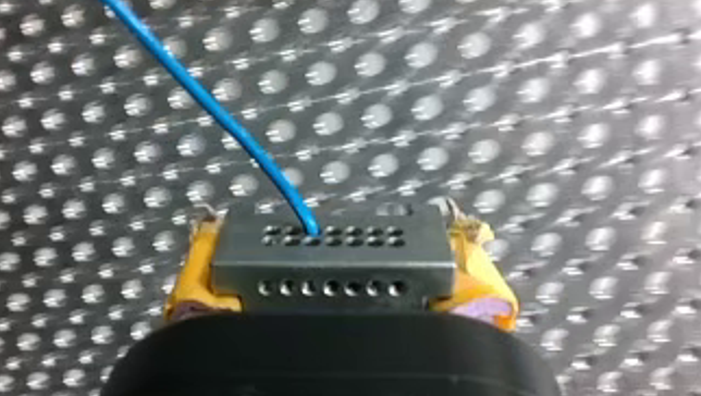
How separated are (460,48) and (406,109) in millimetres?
30

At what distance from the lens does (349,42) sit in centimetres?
25.6

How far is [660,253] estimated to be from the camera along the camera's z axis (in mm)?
253

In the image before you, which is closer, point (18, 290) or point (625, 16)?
point (625, 16)

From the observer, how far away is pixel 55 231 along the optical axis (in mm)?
295

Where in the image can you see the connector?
[329, 255]

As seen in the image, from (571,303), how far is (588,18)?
0.109 m

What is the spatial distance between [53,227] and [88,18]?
0.094 meters

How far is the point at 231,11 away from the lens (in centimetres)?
26.2

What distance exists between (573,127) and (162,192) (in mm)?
170

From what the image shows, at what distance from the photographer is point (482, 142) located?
25.5 centimetres

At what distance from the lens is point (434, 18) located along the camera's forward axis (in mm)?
250

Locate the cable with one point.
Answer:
(188, 79)

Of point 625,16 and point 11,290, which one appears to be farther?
point 11,290

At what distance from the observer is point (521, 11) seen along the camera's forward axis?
245mm

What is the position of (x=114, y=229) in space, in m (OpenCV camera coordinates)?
(-0.105, 0.014, 0.289)

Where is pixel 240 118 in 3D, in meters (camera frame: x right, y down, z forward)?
(-0.045, -0.033, 0.270)

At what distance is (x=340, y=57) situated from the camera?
10.15 inches
